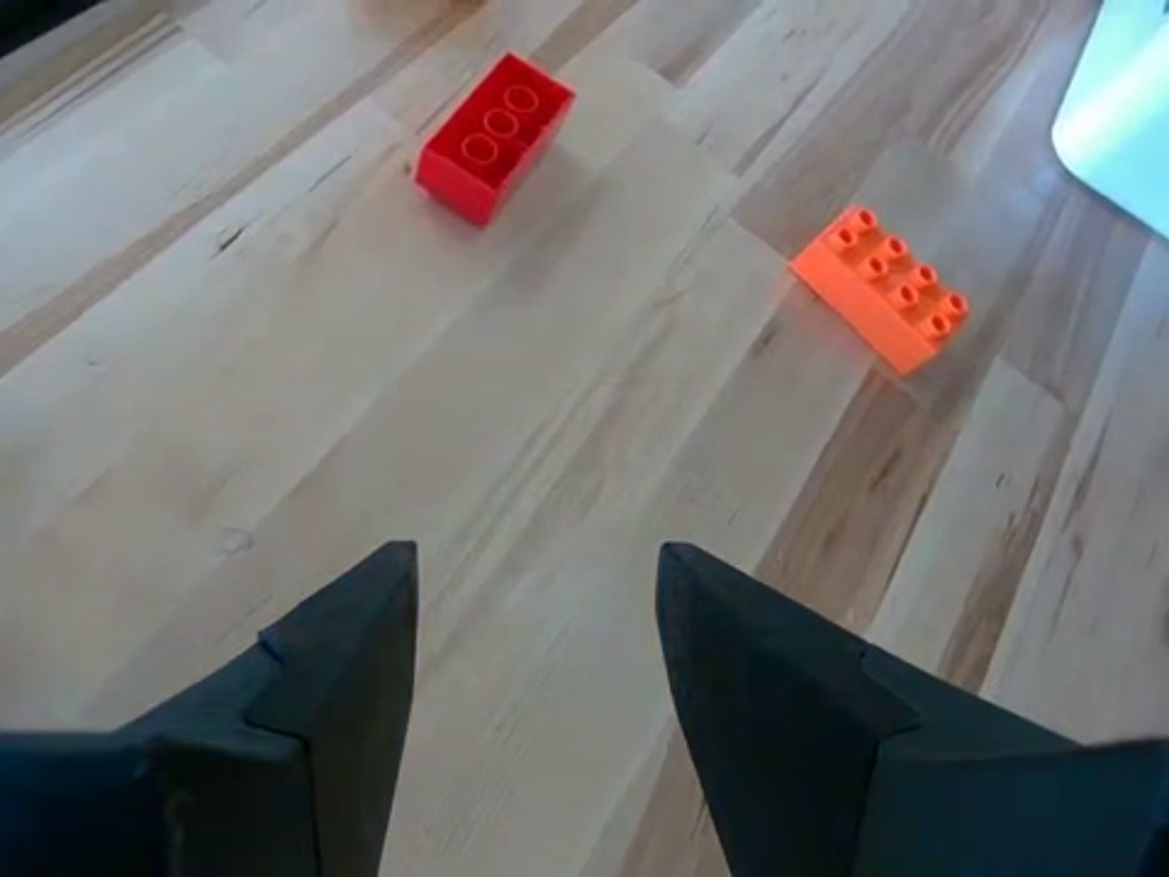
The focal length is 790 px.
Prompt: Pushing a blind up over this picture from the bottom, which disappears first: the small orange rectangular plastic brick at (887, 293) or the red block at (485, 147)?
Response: The small orange rectangular plastic brick.

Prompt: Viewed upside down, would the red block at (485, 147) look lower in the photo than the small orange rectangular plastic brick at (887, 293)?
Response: Yes.

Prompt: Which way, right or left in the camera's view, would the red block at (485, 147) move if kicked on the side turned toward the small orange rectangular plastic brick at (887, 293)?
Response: Left.

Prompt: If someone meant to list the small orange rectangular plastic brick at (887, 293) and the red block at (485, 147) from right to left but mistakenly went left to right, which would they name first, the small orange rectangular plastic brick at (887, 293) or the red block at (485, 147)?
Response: The red block.

